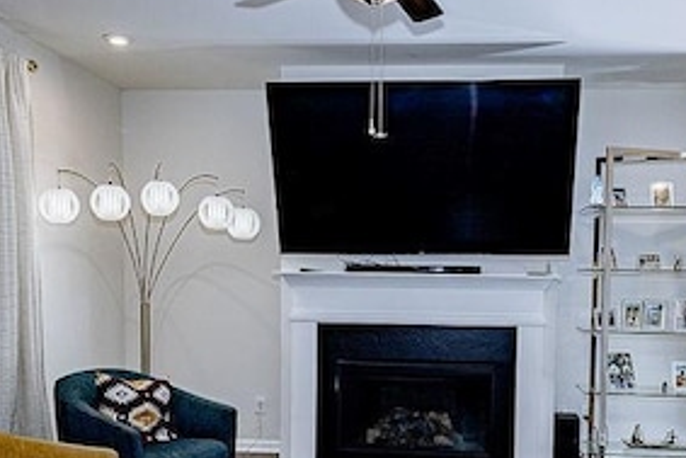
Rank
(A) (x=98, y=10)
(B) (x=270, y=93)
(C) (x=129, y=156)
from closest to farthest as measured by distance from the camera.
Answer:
1. (A) (x=98, y=10)
2. (B) (x=270, y=93)
3. (C) (x=129, y=156)

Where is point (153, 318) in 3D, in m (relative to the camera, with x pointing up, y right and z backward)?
(-0.73, -1.46, -5.89)

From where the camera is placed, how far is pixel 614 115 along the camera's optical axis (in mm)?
5418

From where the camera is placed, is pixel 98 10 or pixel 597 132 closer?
pixel 98 10

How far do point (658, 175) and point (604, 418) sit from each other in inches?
73.7

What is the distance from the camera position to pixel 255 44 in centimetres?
478

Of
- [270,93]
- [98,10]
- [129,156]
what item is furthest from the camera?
[129,156]

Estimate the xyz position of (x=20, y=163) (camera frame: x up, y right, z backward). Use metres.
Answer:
(0.35, -1.86, -4.56)

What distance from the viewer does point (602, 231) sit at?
16.2 ft

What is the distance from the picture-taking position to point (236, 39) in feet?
15.4

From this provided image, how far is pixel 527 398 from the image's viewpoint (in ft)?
15.9

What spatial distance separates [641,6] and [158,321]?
4.07 metres

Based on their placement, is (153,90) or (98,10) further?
(153,90)

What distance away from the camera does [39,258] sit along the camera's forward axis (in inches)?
189

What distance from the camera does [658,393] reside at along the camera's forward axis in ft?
15.8

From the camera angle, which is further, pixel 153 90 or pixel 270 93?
pixel 153 90

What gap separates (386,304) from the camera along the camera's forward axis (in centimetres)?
510

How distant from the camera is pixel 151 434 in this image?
4.08 meters

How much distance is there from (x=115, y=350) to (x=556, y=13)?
3956 millimetres

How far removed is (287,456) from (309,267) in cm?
135

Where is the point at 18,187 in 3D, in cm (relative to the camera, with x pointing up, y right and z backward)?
(21, -185, -450)

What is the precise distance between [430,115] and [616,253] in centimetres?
176

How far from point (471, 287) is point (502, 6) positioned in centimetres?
188
